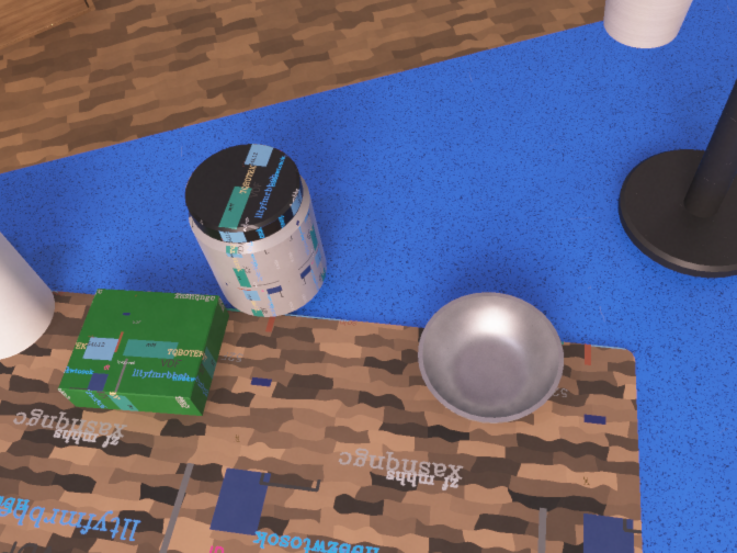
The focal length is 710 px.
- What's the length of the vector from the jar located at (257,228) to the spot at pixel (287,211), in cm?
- 2.2 cm
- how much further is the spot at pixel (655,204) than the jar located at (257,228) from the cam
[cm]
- 9.4 cm
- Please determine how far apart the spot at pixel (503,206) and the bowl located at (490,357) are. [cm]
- 13.7 cm
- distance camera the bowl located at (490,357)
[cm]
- 47.9 cm
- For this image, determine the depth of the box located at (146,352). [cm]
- 47.8 cm
